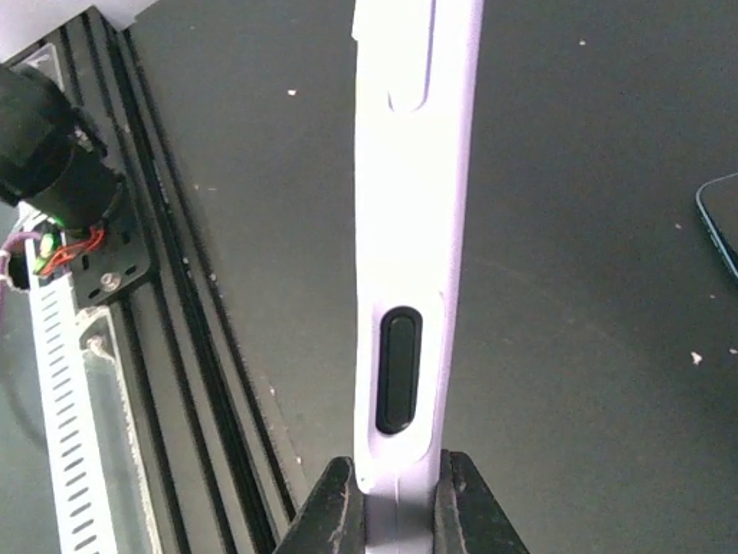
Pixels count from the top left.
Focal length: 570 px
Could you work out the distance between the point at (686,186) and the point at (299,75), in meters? About 0.318 m.
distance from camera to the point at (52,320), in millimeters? About 458 mm.
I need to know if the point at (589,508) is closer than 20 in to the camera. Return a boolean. True
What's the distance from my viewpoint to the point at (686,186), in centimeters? About 33.1 cm.
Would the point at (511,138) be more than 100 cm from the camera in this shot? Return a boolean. False
